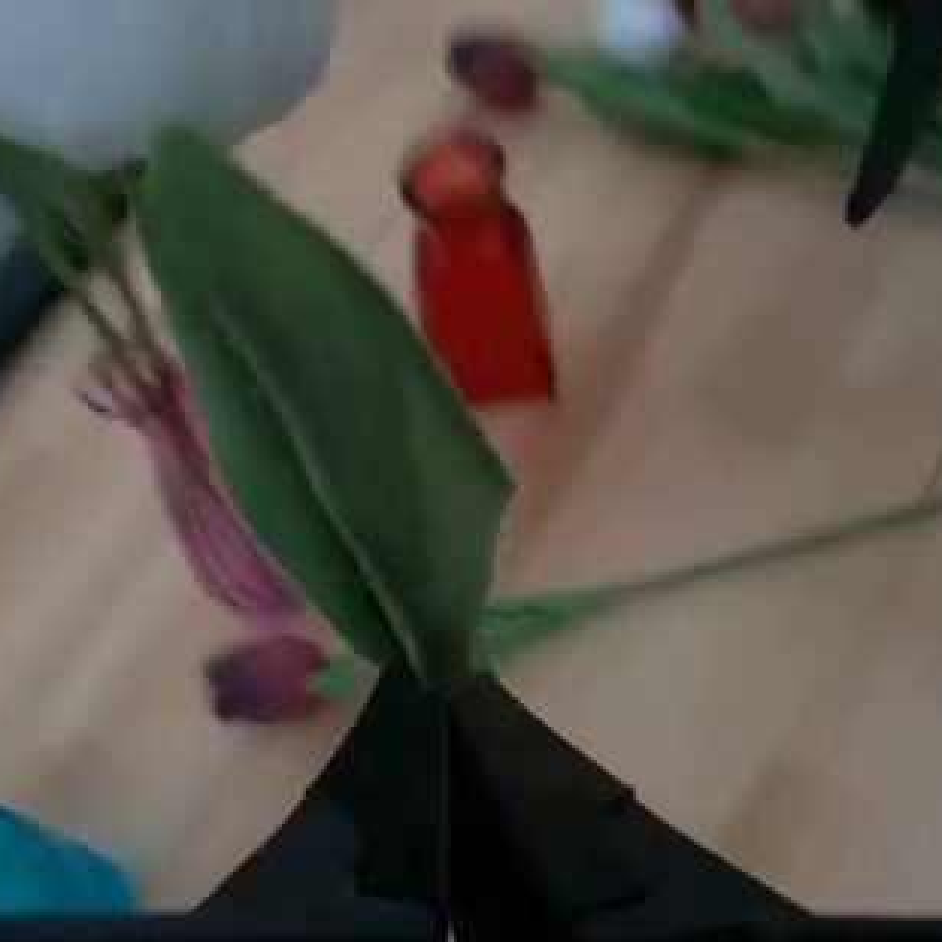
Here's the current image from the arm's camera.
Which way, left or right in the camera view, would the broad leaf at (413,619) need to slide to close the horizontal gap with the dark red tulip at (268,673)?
left
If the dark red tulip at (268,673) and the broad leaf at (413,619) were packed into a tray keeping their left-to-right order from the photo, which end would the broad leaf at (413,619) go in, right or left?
right
